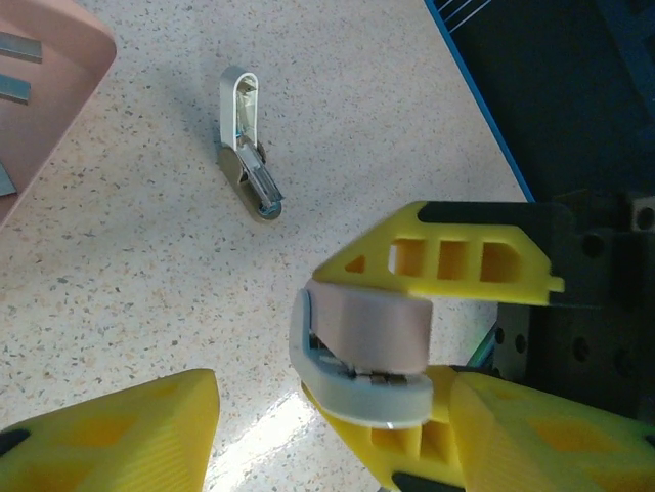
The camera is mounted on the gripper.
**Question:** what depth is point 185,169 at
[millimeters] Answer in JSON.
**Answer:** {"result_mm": 291}

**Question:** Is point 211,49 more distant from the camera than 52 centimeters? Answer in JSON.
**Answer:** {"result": false}

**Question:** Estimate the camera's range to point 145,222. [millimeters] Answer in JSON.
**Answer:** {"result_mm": 264}

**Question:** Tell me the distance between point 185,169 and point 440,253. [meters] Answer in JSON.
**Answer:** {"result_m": 0.233}

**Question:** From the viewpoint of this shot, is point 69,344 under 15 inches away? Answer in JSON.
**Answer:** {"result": true}

